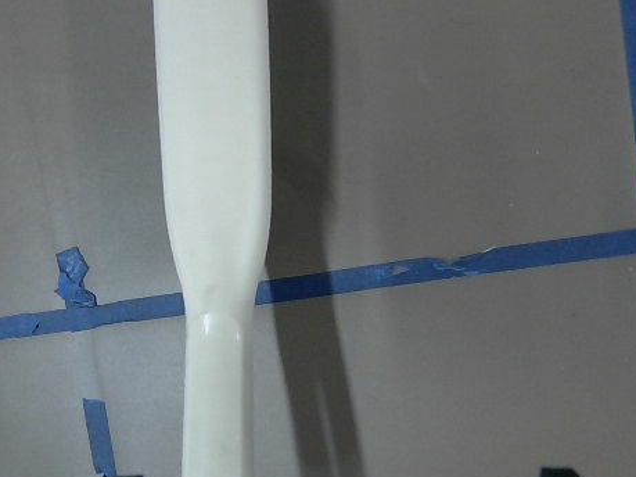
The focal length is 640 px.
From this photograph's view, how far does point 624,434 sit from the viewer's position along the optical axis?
269 millimetres

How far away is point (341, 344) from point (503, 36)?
0.141 metres

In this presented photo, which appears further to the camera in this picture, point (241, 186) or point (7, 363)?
point (7, 363)

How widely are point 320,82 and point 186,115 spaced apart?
0.073m

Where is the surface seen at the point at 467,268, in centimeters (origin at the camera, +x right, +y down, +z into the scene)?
(6.2, 1.2, 26.9)

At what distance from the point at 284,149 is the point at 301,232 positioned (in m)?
0.036

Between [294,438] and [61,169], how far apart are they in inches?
6.09

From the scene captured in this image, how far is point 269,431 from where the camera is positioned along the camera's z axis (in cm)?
27.8

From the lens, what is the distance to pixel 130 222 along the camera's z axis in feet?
0.906

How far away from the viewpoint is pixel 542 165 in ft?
0.869

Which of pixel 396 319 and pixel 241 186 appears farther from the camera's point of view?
pixel 396 319

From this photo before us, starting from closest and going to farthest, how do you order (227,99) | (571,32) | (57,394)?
(227,99) < (571,32) < (57,394)

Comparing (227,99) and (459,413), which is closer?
(227,99)

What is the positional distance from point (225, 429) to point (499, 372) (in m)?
0.122

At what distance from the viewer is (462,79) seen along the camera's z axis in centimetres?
26.5

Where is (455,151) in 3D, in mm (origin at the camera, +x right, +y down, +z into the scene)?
(56, -35, 267)

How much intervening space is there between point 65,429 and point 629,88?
0.914 feet

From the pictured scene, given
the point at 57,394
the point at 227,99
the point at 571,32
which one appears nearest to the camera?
the point at 227,99

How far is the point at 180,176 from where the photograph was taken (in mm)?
217

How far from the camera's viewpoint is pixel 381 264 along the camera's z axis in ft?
0.889

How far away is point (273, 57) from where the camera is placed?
0.269 meters

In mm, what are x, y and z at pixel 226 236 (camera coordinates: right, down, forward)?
(-31, -1, 217)

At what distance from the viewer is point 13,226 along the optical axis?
28.0 centimetres
